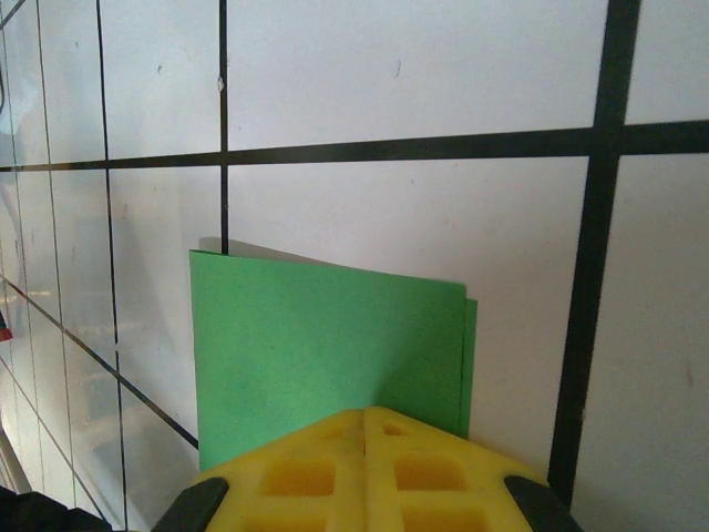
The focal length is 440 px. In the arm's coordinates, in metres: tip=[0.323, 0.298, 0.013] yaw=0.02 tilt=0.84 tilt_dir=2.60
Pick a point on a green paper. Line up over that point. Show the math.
Green paper: at (301, 343)
Spot straight below the gripper: (373, 427)
Error right in the picture ~ -0.022 m
Error up in the picture ~ 0.016 m
Picture right, in the arm's axes = (cos(yaw), sin(yaw)) = (cos(0.02), sin(0.02)) = (1.000, 0.020)
Picture up, in the arm's axes = (-sin(yaw), cos(yaw)) = (-0.020, 1.000)
Move = error right * picture right + error up * picture up = -0.022 * (1.000, 0.020) + 0.016 * (-0.020, 1.000) = (-0.022, 0.016) m
Target = tip + move = (0.323, 0.298) + (-0.022, 0.016) = (0.301, 0.314) m
Distance to move = sqrt((-0.022)**2 + 0.016**2) = 0.027 m
Lined up before the move (within 0.02 m)? 0.027 >= 0.02, so no
